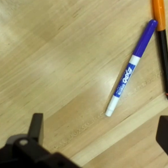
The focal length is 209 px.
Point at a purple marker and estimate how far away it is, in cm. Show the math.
Position in the image: (130, 67)
Edge pixels: (107, 116), (154, 19)
Span in pixels = √((154 - 107)² + (116 - 19)²) = 108 px
True span ≈ 13.6 cm
Depth = focal length × true span / span in pixels = 209 × 13.6 / 108 = 26.3 cm
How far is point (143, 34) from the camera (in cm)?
25.9
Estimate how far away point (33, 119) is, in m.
0.142
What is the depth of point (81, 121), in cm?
30.0
